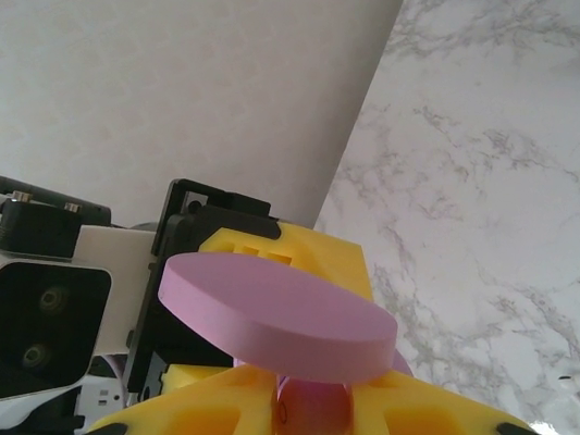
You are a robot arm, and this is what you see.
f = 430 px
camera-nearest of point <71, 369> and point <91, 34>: Point <71, 369>
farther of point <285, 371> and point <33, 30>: Point <33, 30>
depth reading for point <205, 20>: 65 cm
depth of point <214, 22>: 65 cm
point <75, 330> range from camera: 14 cm
